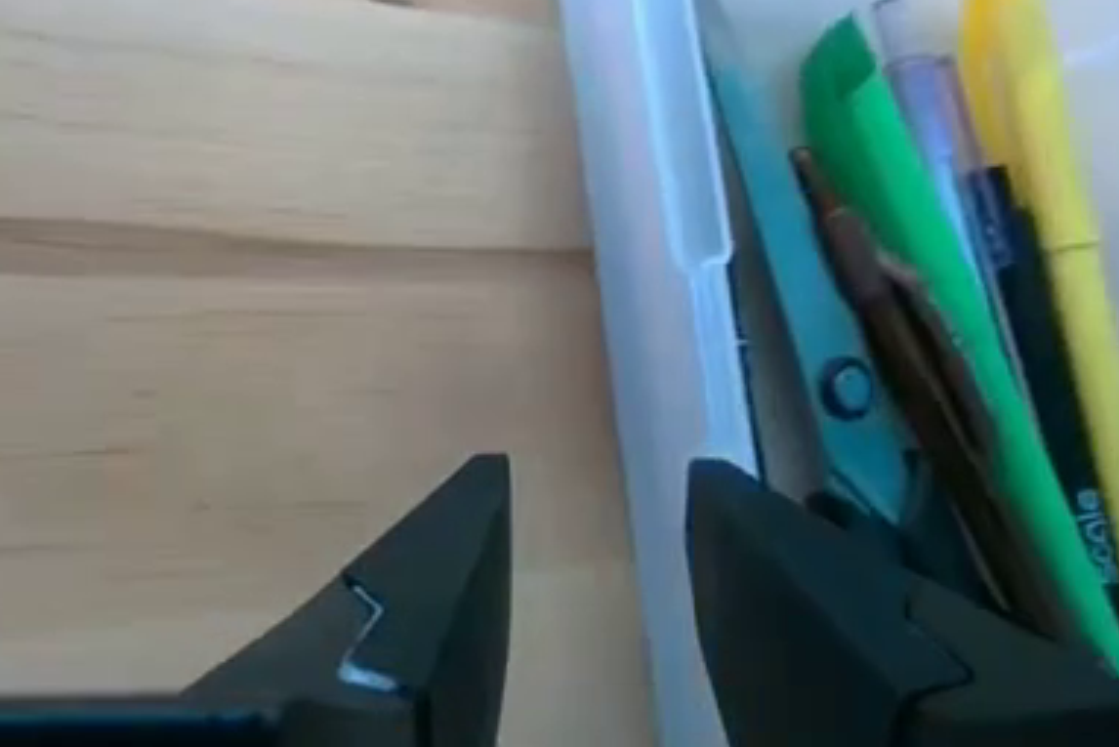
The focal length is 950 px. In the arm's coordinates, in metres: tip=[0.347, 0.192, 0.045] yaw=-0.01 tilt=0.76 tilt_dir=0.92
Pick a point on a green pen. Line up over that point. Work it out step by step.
Green pen: pixel (947, 265)
Going straight down, the gripper lands at: (459, 512)
Error right in the picture ≈ 0.067 m
Error up in the picture ≈ 0.038 m
Picture right, in the arm's axes = (cos(yaw), sin(yaw)) = (cos(-0.01), sin(-0.01)) = (1.000, -0.010)
Picture up, in the arm's axes = (-sin(yaw), cos(yaw)) = (0.010, 1.000)
Move = error right · picture right + error up · picture up = 0.067 · (1.000, -0.010) + 0.038 · (0.010, 1.000) = (0.067, 0.037) m
New position = tip + move = (0.347, 0.192) + (0.067, 0.037) = (0.414, 0.229) m
Distance to move = √(0.067² + 0.037²) = 0.077 m
Lined up already (within 0.02 m)? 0.077 ≥ 0.02, so no
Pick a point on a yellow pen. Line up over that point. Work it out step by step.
Yellow pen: pixel (1064, 294)
Going straight down, the gripper lands at: (459, 512)
Error right in the picture ≈ 0.092 m
Error up in the picture ≈ 0.035 m
Picture right, in the arm's axes = (cos(yaw), sin(yaw)) = (cos(-0.01), sin(-0.01)) = (1.000, -0.010)
Picture up, in the arm's axes = (-sin(yaw), cos(yaw)) = (0.010, 1.000)
Move = error right · picture right + error up · picture up = 0.092 · (1.000, -0.010) + 0.035 · (0.010, 1.000) = (0.092, 0.034) m
New position = tip + move = (0.347, 0.192) + (0.092, 0.034) = (0.439, 0.226) m
Distance to move = √(0.092² + 0.034²) = 0.098 m
Lined up already (within 0.02 m)? 0.098 ≥ 0.02, so no
